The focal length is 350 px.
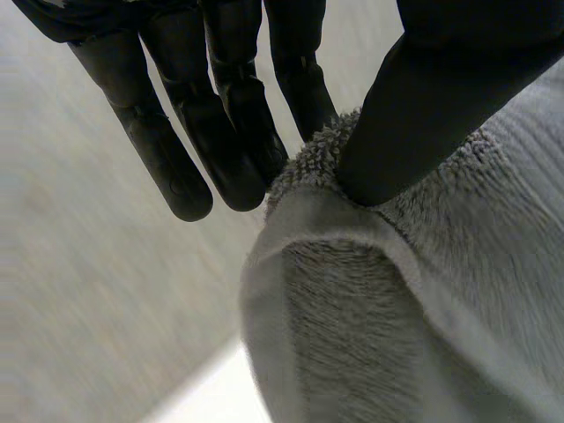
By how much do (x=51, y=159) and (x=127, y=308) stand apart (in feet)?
0.899

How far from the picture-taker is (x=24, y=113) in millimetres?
543

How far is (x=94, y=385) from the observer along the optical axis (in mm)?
564

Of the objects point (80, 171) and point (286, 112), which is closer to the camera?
point (80, 171)

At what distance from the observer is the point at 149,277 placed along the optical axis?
0.601 meters

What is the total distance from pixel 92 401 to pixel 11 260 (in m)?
0.260

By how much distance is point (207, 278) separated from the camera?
0.637 metres

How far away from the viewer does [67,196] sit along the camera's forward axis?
56.0 centimetres

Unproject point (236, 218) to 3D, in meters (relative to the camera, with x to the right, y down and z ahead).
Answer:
(-0.088, 0.009, 0.662)

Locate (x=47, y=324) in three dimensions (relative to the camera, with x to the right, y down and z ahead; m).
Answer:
(-0.374, 0.175, 0.544)

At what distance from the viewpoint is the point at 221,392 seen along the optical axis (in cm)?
50.9

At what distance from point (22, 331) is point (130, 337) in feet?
0.516

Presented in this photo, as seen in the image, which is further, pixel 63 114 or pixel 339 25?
pixel 339 25

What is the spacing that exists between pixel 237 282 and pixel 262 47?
0.470m

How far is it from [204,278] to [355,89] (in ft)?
1.707

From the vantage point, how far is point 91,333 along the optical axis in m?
0.565

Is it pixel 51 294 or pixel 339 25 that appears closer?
pixel 51 294

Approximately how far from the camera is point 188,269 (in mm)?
625

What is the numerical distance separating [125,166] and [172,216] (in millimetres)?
115

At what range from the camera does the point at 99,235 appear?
1.887ft

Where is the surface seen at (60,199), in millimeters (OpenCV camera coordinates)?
(-361, -24, 557)
